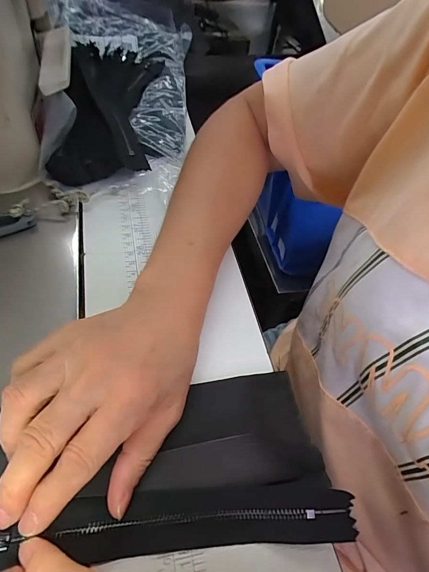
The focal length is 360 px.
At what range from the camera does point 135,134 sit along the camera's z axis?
1.156ft

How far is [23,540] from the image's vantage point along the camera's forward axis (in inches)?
6.34

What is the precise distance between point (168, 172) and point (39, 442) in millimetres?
261

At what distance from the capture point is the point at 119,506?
169 mm

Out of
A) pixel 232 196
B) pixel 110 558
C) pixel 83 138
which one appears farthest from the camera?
pixel 83 138

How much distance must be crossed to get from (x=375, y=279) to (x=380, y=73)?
0.13m

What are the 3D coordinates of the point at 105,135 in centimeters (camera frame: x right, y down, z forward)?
(-9.9, -13.6, 33.1)

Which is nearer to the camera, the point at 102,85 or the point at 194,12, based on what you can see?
the point at 102,85

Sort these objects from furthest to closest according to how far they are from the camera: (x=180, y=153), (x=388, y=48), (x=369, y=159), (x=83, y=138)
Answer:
(x=180, y=153), (x=83, y=138), (x=369, y=159), (x=388, y=48)

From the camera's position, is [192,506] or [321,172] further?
[321,172]

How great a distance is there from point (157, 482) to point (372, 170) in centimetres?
24.4

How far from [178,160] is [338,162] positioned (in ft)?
0.50

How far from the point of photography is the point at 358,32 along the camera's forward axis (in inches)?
9.85

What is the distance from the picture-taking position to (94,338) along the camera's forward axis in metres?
0.18

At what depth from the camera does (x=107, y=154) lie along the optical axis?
1.073 feet

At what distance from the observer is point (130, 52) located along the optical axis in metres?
0.43

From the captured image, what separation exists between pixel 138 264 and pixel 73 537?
0.18 meters

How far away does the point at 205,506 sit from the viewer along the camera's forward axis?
0.595ft

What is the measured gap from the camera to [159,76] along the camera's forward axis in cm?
41.7

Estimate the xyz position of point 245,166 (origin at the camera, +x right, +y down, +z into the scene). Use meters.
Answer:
(0.024, -0.096, 0.297)

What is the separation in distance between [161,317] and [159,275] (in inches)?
1.32

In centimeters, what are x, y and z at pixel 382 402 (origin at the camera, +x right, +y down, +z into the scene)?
(9.6, 6.7, 20.9)

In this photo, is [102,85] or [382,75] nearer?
[382,75]
